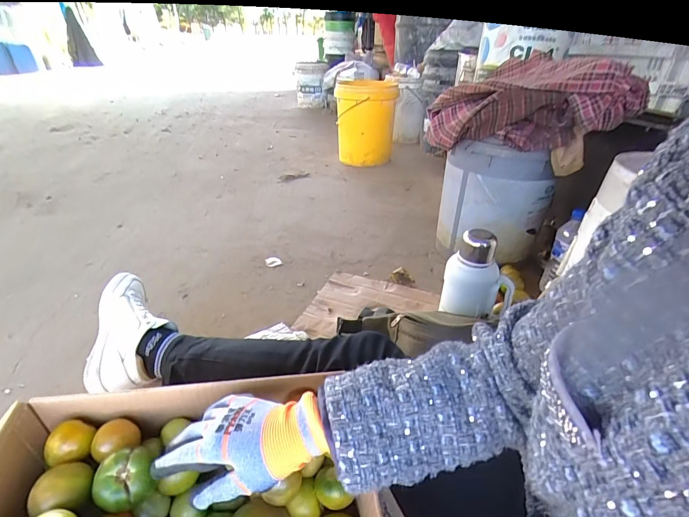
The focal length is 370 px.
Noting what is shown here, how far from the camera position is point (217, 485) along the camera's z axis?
321 millimetres

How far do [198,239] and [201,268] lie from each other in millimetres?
164

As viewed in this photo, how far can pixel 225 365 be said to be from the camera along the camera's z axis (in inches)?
20.29

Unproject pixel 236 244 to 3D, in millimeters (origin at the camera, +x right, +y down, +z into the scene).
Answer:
(-320, -42, 1097)

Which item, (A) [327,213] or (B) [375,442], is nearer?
(B) [375,442]

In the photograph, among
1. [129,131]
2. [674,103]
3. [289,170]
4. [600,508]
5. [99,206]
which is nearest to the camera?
[600,508]

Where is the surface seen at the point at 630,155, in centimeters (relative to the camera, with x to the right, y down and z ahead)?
(52.2, -18.7, 67.4)

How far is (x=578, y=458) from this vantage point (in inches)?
8.36

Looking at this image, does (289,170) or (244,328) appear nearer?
(244,328)

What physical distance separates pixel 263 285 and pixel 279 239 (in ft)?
0.692

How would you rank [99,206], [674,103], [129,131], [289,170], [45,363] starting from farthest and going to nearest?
[129,131] > [289,170] > [99,206] > [674,103] > [45,363]

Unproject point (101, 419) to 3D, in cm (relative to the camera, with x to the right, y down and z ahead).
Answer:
(-27.4, 18.1, 41.6)

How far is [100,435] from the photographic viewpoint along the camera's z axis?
390 mm

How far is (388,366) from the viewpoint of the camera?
0.372 m

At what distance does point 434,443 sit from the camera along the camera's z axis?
32.8 centimetres

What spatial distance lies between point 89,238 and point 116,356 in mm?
753

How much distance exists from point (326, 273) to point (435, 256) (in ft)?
1.070

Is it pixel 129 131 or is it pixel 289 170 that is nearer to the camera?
pixel 289 170

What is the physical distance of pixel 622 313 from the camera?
0.204m

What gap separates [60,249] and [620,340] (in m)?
1.322

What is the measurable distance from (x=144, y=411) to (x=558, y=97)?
0.821m

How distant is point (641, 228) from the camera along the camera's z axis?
193mm

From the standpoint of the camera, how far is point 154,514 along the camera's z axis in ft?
1.231
